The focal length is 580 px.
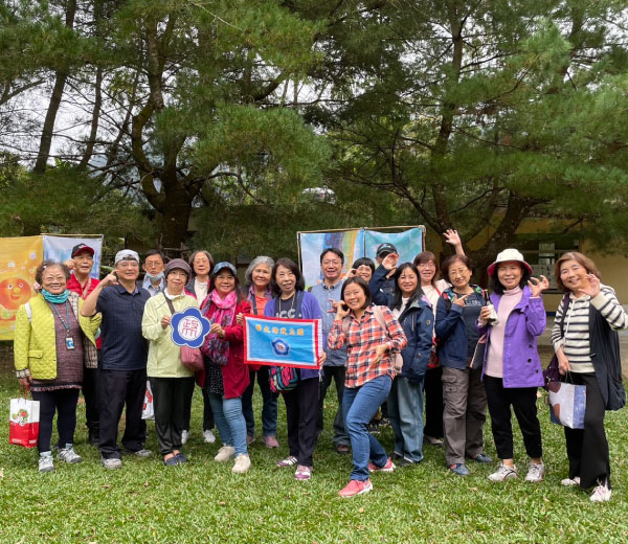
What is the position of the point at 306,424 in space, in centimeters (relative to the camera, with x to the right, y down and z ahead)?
(-6, 110, 415)

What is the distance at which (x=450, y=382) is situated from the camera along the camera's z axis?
14.2ft

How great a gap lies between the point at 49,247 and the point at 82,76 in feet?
7.95

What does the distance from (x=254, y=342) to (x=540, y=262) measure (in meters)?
14.9

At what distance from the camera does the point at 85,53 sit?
6.70 meters

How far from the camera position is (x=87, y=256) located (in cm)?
512

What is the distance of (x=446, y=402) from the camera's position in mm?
4348

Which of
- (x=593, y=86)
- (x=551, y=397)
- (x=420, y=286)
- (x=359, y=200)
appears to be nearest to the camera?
(x=551, y=397)

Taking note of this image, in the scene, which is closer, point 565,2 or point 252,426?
point 252,426

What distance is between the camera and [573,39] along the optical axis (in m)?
9.22

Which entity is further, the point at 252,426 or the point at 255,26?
the point at 255,26

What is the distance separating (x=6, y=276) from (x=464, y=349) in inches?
227

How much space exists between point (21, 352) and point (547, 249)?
619 inches

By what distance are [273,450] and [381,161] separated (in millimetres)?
6168

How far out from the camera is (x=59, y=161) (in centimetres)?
877

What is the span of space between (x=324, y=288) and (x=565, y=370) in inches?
83.4

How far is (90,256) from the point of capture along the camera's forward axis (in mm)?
5188

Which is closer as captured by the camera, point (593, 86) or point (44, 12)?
point (44, 12)

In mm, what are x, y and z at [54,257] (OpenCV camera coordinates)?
(-3187, -174, 7086)

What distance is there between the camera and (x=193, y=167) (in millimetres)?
8531

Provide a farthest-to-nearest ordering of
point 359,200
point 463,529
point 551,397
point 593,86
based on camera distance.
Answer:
1. point 359,200
2. point 593,86
3. point 551,397
4. point 463,529

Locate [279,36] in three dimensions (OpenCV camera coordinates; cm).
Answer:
(-37, -253, 618)

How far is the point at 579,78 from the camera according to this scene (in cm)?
838
